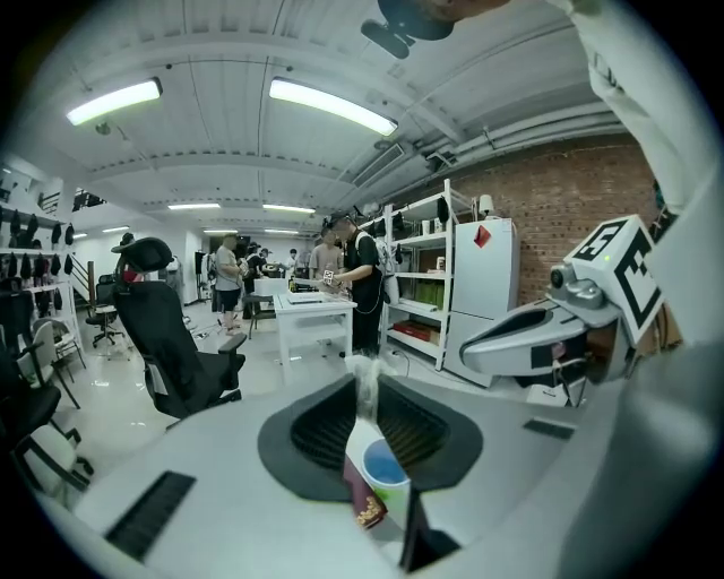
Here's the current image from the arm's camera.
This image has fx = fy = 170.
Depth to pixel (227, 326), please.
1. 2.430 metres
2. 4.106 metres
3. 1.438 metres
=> 1. 2.430 metres
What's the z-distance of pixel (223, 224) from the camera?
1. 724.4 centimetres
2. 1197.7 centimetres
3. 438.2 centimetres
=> 3. 438.2 centimetres
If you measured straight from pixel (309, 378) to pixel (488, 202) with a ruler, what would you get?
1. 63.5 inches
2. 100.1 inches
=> 2. 100.1 inches
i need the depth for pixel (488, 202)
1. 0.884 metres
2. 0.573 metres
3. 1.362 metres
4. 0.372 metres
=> 3. 1.362 metres
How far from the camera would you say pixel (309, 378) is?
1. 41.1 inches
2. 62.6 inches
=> 2. 62.6 inches
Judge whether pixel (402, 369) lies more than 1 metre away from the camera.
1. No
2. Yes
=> 2. Yes
